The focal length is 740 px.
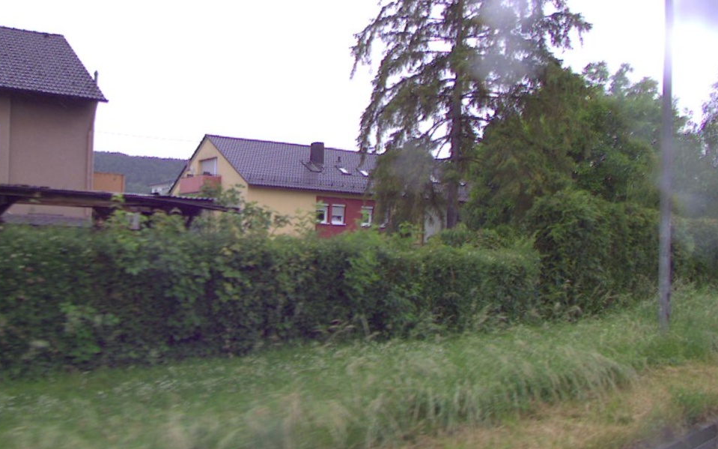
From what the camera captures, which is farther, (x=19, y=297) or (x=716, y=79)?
(x=716, y=79)

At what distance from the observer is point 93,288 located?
7.81 meters

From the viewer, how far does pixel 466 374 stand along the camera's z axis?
7051 millimetres

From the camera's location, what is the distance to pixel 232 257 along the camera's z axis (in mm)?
9350

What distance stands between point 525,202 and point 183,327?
1428 centimetres

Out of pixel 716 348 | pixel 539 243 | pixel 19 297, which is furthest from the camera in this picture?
pixel 539 243

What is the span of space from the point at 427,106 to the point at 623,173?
2535 cm

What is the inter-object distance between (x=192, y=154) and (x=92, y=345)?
4008 centimetres

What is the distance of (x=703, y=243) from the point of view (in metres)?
28.1

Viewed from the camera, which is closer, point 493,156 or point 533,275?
point 533,275

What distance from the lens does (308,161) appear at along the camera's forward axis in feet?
154

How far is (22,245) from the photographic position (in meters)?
7.11

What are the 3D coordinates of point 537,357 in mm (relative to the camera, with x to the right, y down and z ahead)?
(1702, 1274, 7775)

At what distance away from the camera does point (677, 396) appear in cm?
711

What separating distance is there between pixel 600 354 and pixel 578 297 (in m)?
10.5

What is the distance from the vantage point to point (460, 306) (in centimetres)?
1361

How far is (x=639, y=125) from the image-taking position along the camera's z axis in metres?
42.7

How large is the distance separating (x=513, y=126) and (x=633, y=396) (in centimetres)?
1289

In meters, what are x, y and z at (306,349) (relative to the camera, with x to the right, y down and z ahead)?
(-0.73, 1.66, 10.31)

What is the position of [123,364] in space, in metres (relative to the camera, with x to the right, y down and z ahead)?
(-2.67, 1.54, 8.14)

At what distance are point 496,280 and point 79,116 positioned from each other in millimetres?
15406

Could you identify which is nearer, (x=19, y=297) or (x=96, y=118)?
(x=19, y=297)

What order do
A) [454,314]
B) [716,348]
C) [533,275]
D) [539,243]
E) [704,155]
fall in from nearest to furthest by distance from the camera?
1. [716,348]
2. [454,314]
3. [533,275]
4. [539,243]
5. [704,155]
